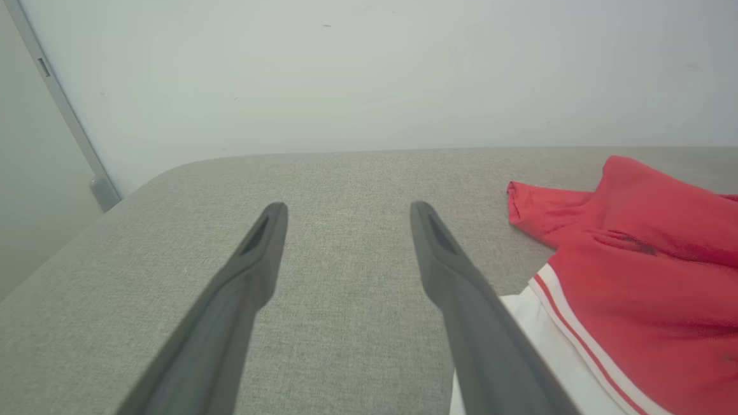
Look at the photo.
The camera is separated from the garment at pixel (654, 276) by 7.8 in.
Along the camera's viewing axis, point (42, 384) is 7.9 in out.
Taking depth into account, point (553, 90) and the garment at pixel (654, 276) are 19.4 in apart.
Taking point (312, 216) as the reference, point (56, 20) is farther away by 9.0 in.
